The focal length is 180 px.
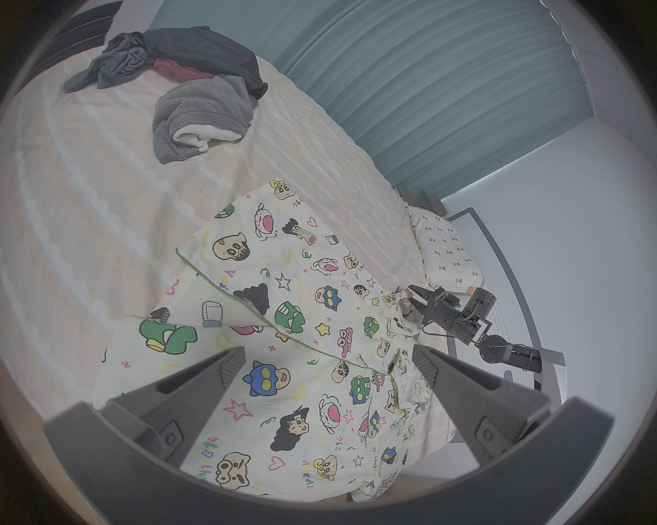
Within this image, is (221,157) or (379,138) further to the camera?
(379,138)

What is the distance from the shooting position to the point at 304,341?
226mm

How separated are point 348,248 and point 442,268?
0.680m

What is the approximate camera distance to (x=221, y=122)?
225mm

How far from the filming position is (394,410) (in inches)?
11.31

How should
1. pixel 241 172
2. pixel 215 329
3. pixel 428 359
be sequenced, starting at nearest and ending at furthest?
pixel 428 359 < pixel 215 329 < pixel 241 172

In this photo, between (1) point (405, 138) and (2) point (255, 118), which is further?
(1) point (405, 138)

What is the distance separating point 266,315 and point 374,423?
0.284 meters

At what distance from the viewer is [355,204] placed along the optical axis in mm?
541

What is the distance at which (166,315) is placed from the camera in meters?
0.123

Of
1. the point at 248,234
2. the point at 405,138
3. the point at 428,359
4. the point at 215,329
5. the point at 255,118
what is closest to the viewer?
the point at 428,359

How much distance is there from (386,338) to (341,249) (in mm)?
224

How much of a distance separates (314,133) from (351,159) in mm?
252

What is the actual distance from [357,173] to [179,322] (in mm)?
791

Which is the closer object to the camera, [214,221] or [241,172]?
[214,221]

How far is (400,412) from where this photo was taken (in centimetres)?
29.1

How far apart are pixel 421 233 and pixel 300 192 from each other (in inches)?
34.74

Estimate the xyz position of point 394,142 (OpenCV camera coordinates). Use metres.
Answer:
(0.542, -0.965, 1.196)

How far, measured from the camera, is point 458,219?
1.165 meters

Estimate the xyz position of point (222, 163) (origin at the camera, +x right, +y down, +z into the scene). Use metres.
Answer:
(-0.173, -0.164, 0.245)

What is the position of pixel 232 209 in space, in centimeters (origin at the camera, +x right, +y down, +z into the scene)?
(-12.9, -7.2, 22.0)

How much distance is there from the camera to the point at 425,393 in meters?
0.371

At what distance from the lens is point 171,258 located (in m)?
0.155
